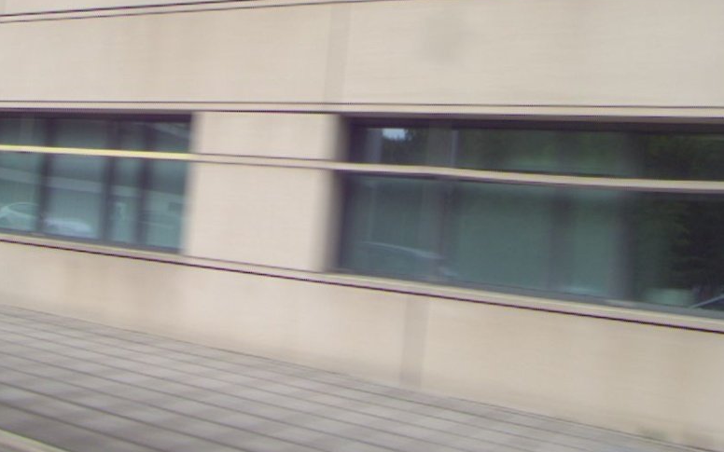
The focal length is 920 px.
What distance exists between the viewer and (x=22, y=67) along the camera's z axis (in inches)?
481

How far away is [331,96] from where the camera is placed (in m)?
10.2

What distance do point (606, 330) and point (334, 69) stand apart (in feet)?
12.6

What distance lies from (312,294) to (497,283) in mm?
1971

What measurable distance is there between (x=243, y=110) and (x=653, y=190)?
4.46m

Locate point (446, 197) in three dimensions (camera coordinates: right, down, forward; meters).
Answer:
(0.89, -0.30, 10.21)

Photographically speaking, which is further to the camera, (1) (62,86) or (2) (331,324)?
(1) (62,86)

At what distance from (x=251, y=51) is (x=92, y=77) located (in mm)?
2428

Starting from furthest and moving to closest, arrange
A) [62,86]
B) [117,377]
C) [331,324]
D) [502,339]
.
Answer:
1. [62,86]
2. [331,324]
3. [502,339]
4. [117,377]

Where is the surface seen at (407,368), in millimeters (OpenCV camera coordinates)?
(448, 1418, 9674)

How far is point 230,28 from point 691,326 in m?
5.83

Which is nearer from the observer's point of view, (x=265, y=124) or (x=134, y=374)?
(x=134, y=374)

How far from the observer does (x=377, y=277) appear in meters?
10.5

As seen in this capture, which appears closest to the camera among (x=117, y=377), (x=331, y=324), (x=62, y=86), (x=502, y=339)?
(x=117, y=377)

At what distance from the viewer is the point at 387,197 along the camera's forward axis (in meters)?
10.6

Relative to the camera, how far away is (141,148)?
1194 cm

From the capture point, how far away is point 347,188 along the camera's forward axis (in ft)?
35.1

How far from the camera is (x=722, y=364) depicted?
28.0 ft

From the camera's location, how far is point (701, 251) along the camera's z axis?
9.20 m

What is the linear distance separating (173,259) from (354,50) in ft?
11.8

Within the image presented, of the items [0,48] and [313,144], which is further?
[0,48]

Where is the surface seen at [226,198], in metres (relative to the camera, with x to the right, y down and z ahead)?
(-1.60, -0.32, 10.73)

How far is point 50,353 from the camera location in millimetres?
9405
